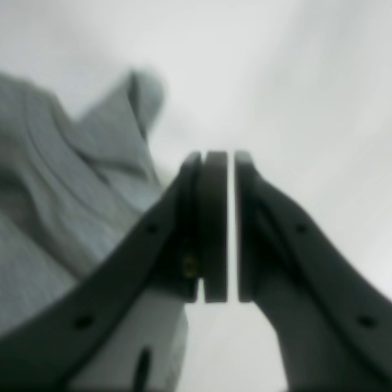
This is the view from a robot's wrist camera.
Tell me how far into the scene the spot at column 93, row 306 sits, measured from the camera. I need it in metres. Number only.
0.064
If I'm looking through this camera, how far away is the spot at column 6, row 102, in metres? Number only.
0.295
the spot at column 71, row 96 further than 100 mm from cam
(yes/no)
Yes
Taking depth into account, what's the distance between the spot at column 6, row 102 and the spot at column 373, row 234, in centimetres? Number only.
30.7
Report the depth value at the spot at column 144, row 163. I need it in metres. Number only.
0.285
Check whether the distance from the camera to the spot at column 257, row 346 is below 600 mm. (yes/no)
Yes
